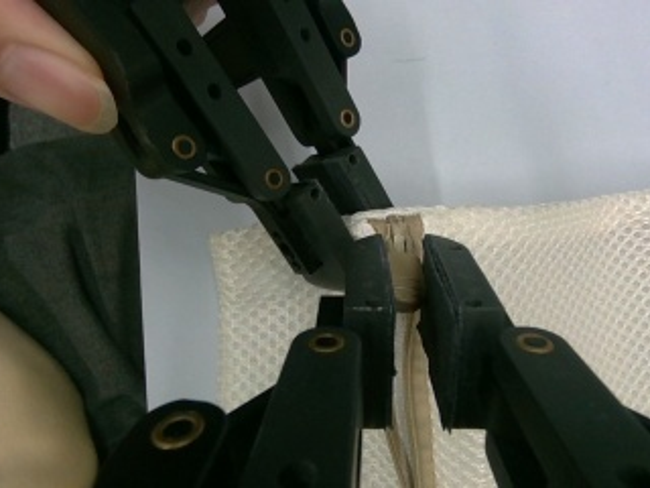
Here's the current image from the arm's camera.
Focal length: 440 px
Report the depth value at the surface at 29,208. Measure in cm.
25.6 cm
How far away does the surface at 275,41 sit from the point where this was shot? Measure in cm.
11.9 cm
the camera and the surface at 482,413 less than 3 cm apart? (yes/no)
no
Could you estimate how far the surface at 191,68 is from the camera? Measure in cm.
9.5 cm
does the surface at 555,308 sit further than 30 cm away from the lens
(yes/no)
no
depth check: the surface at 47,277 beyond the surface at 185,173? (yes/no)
yes
